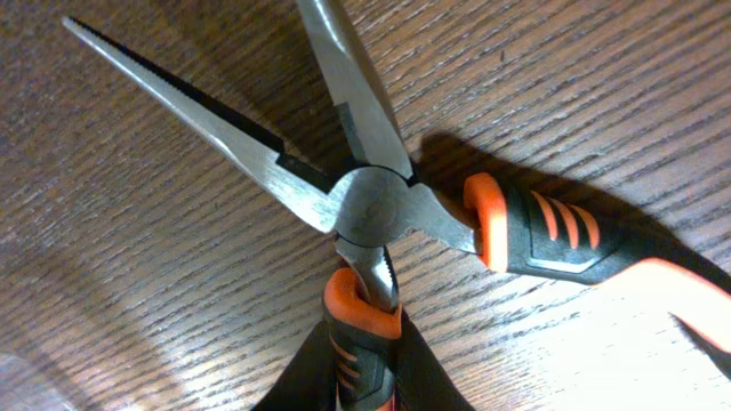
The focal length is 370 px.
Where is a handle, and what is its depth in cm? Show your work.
Position in the image: (363, 327)
Opposite edges: (329, 339), (399, 339)
Size in pixels = 399 - 329 = 70 px
Physical size ≈ 1.4 cm
Depth = focal length * physical size / size in pixels = 370 * 1.4 / 70 = 7.4 cm
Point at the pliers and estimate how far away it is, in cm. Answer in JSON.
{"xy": [533, 235], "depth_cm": 7.2}
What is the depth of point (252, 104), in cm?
7.5
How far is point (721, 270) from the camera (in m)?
0.08
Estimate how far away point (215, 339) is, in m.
0.10
